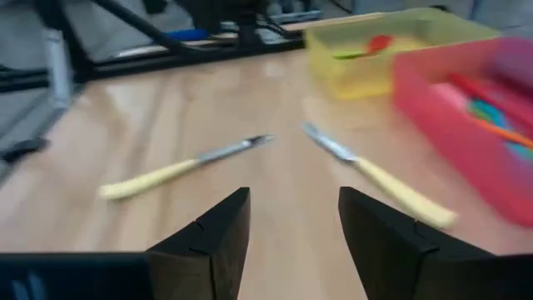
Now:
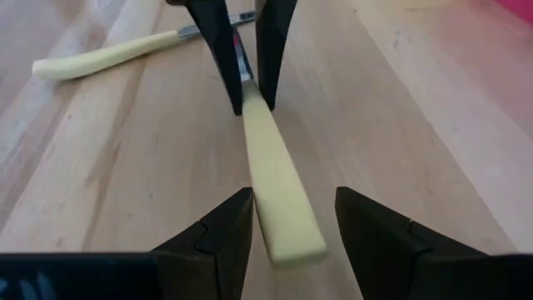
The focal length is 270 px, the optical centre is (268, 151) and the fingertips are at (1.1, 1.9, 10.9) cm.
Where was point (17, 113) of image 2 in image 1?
[88, 226]
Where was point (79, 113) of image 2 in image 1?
[131, 223]
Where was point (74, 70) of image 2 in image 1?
[129, 190]
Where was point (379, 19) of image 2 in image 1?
[330, 138]
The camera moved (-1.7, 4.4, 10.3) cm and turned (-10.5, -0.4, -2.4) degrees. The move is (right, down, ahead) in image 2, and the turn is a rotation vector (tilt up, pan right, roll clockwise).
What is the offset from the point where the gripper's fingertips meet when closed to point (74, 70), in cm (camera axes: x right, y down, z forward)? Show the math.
In image 1: (129, 190)
Lens distortion: small
Corrected for the turn = (129, 190) rotated by (10.5, 0.4, 2.4) degrees = (132, 134)
Parallax in y = 134 − 70 = 64 px
Pixels from centre = 134 − 151 = -17 px
Depth = (focal length × move down − pixels from centre × move ahead) ÷ parallax = (270 × 4.4 − (-17) × 10.3) ÷ 64 = (1188 − (-175.1)) ÷ 64 = 1363.1 ÷ 64 = 21.3 cm
Right of the camera ≈ -15.5 cm
Down from the camera ≈ -6.5 cm
From the fingertips = (right, down, depth) − fingertips = (-15.5, -6.5, 21.3) − (1.1, 1.9, 10.9) = (-16.6, -8.4, 10.4) cm
Between the fingers? no
